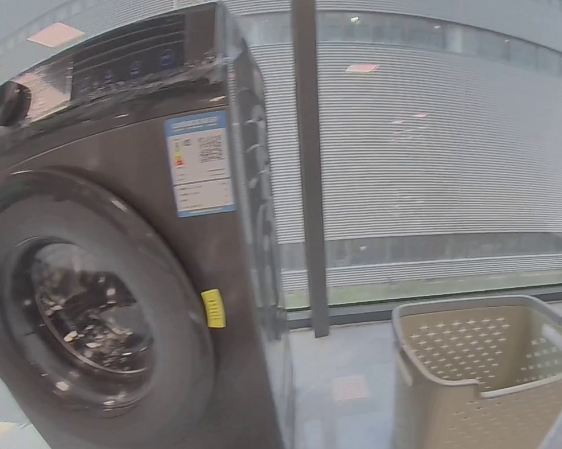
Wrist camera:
Does the camera see pixel column 198, row 185 at a greater distance than pixel column 84, row 360? Yes or no?
No.

Estimate the distance between the camera and pixel column 374, row 106. Use m.
0.999 metres, roughly.

Pixel column 552, row 259 is how far from the camera? Use m.
1.133 metres or so.

Camera-to-pixel column 272, row 63 range? Use m.
Its depth is about 0.978 metres.

Please give distance of pixel column 272, row 63 from pixel column 198, row 185. Use m.
The distance is about 0.805 metres.

